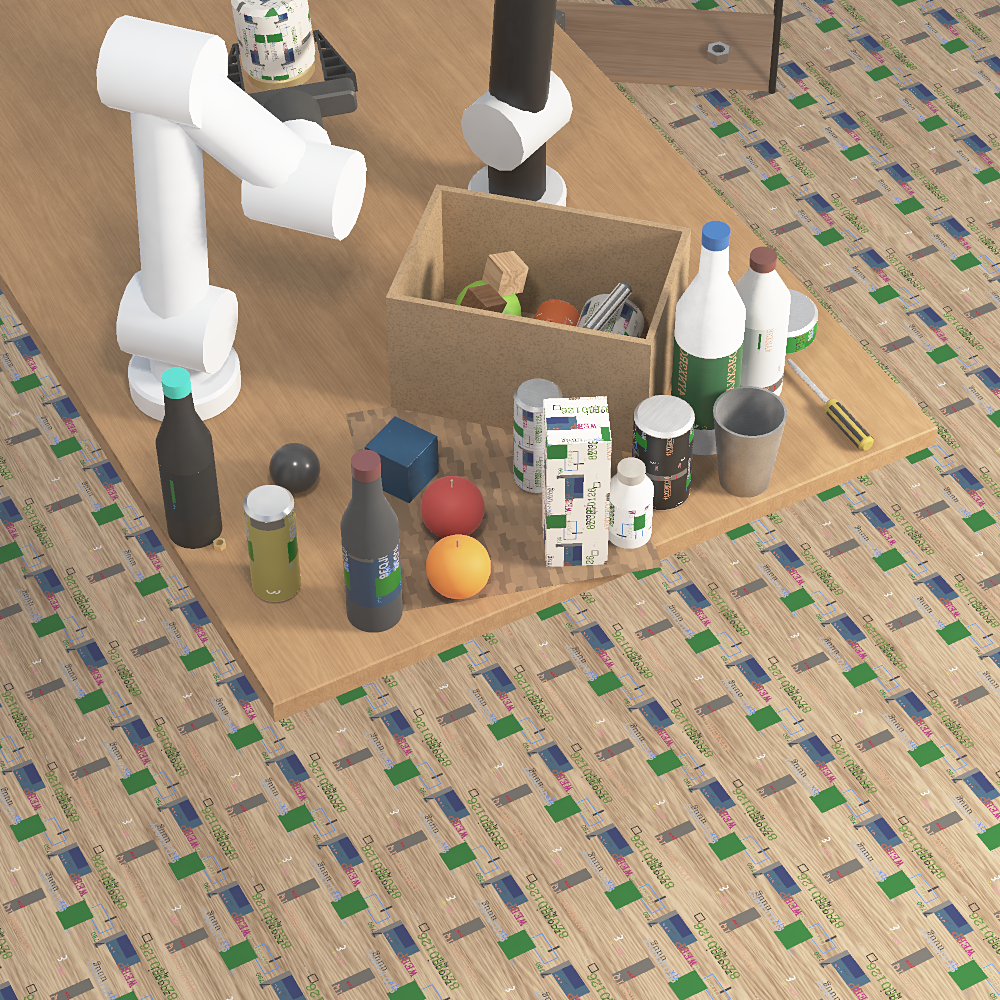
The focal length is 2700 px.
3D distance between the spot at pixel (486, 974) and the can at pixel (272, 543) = 3 ft
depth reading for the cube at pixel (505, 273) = 10 ft
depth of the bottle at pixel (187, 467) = 9 ft
